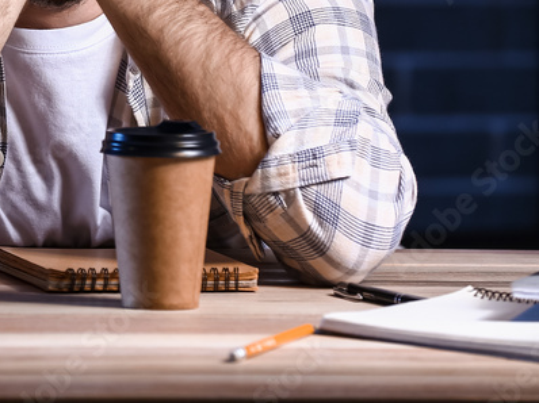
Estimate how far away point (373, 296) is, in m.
3.237
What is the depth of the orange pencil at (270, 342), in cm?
305.0
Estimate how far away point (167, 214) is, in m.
3.158
